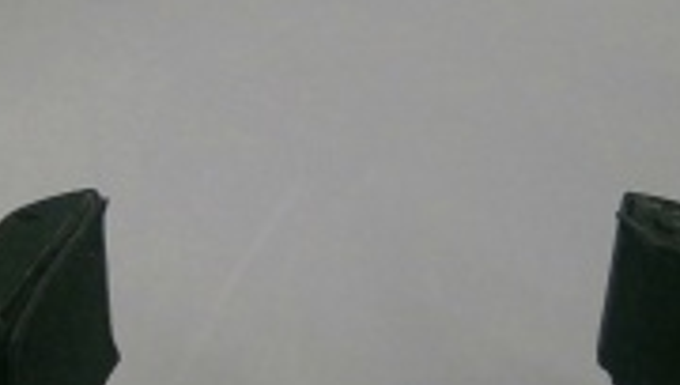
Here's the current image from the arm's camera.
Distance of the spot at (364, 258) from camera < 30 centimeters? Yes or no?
Yes.
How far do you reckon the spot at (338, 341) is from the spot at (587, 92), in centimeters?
roughly 11.5 centimeters
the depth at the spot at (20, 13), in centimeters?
I'd estimate 29.6 centimeters.
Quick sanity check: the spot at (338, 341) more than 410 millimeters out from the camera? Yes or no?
No.
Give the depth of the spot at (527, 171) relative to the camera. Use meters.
The camera is 0.223 meters from the spot at (527, 171).
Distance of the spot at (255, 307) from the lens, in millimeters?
The camera is 191 millimeters from the spot at (255, 307).
